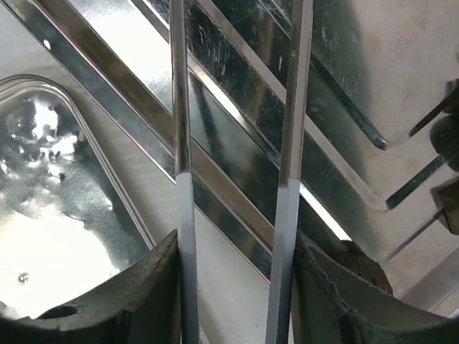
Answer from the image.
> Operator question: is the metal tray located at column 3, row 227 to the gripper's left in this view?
Yep.
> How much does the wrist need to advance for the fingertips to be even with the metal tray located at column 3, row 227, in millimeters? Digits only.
22
